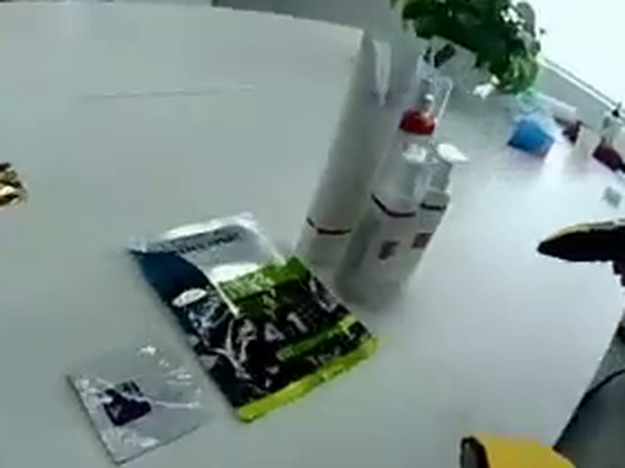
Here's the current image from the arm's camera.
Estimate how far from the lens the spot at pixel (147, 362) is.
Depth: 251 mm.

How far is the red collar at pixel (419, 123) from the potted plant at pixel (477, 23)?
About 783 mm.

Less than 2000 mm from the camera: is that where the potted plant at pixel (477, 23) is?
yes

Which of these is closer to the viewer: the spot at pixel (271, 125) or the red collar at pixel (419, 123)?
the red collar at pixel (419, 123)

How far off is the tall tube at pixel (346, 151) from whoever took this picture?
Somewhere near 326 mm.

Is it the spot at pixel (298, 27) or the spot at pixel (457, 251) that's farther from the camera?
The spot at pixel (298, 27) is more distant.

